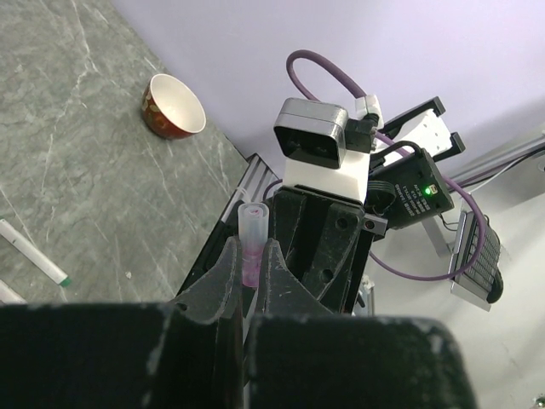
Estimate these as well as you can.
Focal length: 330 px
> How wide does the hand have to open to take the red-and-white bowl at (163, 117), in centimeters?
10.9 cm
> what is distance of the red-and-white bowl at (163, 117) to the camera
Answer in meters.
0.531 m
